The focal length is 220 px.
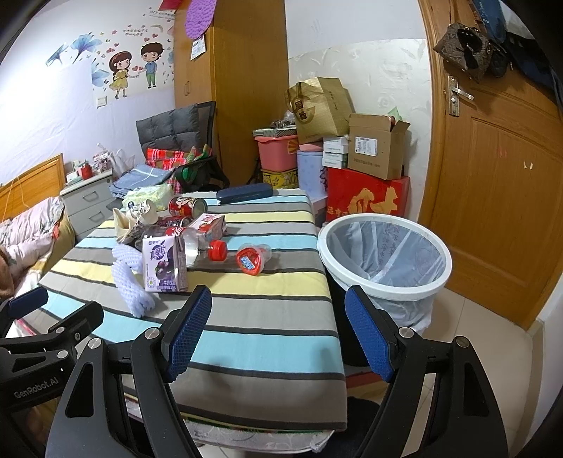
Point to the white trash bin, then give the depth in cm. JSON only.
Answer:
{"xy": [384, 261], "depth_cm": 44.7}

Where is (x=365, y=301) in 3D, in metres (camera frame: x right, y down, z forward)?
(0.042, 0.032, 0.093)

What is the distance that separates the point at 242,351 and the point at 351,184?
3.052ft

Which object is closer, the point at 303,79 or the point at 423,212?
the point at 423,212

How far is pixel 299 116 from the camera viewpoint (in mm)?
950

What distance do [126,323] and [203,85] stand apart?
1233 mm

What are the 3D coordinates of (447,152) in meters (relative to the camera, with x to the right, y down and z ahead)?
(0.716, -0.341, 0.647)

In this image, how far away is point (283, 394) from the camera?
146mm

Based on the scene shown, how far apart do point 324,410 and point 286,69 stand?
157.5 centimetres

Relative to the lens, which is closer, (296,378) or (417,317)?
(296,378)

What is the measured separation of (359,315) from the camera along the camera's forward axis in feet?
0.31

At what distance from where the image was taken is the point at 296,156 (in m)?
1.18

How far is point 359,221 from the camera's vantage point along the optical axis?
42.5 cm

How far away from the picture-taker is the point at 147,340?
2.53 inches

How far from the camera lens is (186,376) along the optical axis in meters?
0.16

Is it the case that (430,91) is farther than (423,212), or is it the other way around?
(423,212)

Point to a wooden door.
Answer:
[493, 176]

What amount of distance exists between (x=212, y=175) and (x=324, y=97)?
67.1cm

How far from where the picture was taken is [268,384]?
15.5 centimetres
